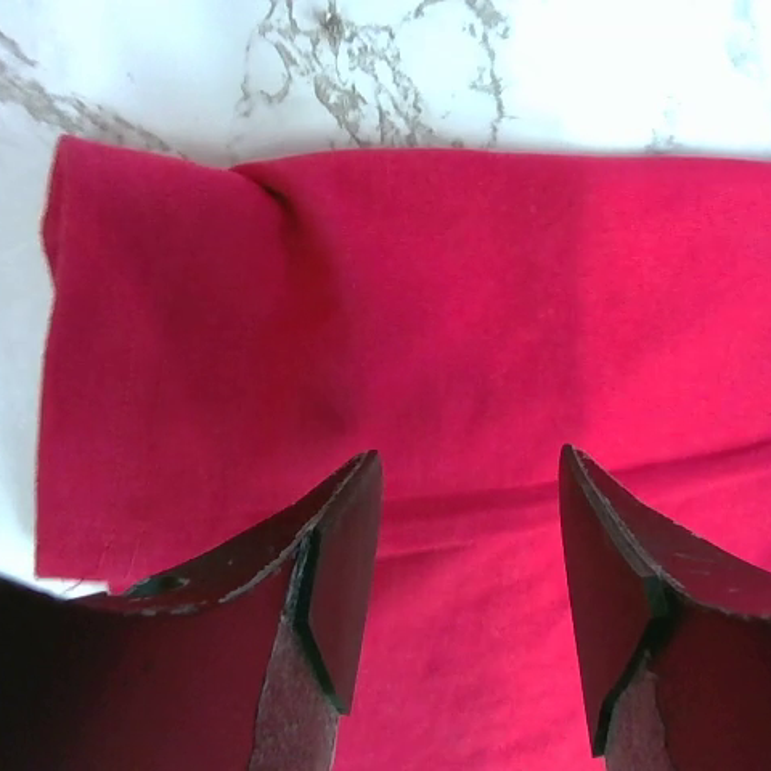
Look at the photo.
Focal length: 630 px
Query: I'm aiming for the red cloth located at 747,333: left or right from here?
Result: Right
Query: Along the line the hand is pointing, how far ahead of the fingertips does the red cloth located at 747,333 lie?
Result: 5.9 centimetres
